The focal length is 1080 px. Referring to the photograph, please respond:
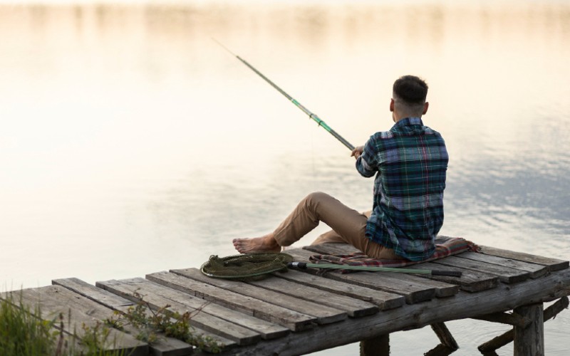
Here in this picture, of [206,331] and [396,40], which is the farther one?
[396,40]

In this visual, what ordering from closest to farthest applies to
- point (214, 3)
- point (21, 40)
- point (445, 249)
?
point (445, 249) → point (21, 40) → point (214, 3)

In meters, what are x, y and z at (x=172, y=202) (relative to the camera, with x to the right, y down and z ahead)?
(-0.89, 0.19, 8.57)

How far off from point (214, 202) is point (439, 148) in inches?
151

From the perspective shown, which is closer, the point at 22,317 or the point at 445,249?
the point at 22,317

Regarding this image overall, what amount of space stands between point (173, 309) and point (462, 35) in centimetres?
1779

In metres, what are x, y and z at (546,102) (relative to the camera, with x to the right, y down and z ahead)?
(3.21, -0.92, 13.25)

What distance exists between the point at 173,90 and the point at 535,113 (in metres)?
4.57

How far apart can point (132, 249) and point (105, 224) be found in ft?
2.14

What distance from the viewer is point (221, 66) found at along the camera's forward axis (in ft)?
53.6

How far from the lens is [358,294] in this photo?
4547 mm

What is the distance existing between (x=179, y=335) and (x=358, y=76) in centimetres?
1133

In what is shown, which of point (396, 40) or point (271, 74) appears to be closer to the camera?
point (271, 74)

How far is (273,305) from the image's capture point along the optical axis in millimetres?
4395

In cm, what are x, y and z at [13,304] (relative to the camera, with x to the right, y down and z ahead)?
(-96, 45, 382)

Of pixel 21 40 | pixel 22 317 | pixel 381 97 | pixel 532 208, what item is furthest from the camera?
pixel 21 40

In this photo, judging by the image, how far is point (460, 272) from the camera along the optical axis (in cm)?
482

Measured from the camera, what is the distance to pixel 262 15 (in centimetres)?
2573

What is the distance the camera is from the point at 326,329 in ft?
13.9

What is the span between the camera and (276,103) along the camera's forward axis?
13.1 metres

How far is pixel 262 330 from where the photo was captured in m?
4.05

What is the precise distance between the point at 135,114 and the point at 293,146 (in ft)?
8.14

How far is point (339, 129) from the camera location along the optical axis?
1123 cm
